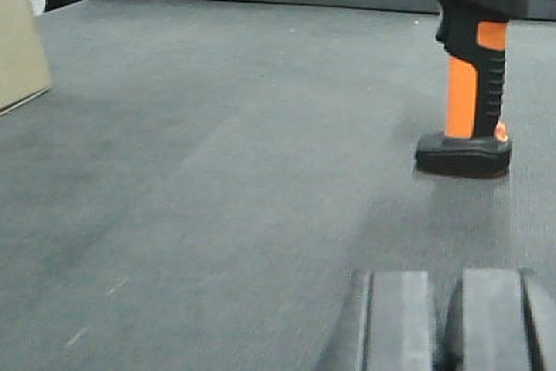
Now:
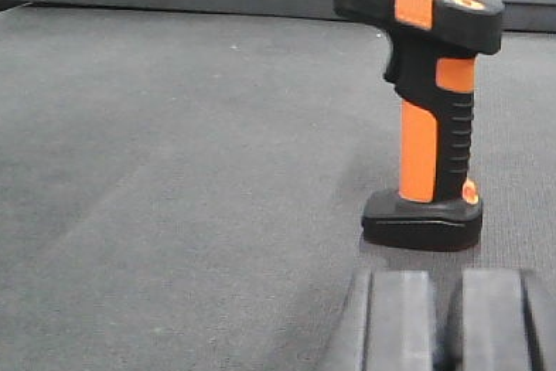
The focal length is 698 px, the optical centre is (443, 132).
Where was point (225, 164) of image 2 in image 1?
[299, 117]
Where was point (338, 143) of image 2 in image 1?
[390, 104]
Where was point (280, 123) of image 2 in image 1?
[340, 89]
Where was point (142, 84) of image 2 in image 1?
[219, 58]
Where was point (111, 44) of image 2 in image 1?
[186, 27]
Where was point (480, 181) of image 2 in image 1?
[509, 133]
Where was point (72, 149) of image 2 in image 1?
[174, 104]
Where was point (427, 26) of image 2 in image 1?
out of view
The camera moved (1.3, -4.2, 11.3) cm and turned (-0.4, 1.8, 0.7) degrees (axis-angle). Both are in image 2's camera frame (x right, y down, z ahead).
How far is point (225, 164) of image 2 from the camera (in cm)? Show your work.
In image 1: (299, 117)
Lens distortion: small
Without the rotation = (299, 117) rotated by (0.4, -1.8, -0.7) degrees = (276, 114)
Parallax in x = 276 − 225 = 51 px
Pixels from centre = 276 − 443 = -167 px
Depth = (focal length × move right − pixels from centre × move ahead) ÷ parallax = (698 × 1.3 − (-167) × 11.3) ÷ 51 = (907.4 − (-1887.1)) ÷ 51 = 2794.5 ÷ 51 = 54.8 cm
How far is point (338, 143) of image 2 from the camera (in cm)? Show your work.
In image 1: (390, 104)
Lens distortion: small
Without the rotation = (390, 104) rotated by (0.4, -1.8, -0.7) degrees = (367, 100)
Parallax in y = 100 − 143 = -43 px
Pixels from centre = 100 − 132 = -32 px
Depth = (focal length × move down − pixels from centre × move ahead) ÷ parallax = (698 × (-4.2) − (-32) × 11.3) ÷ (-43) = (-2931.6 − (-361.6)) ÷ (-43) = -2570 ÷ (-43) = 59.8 cm
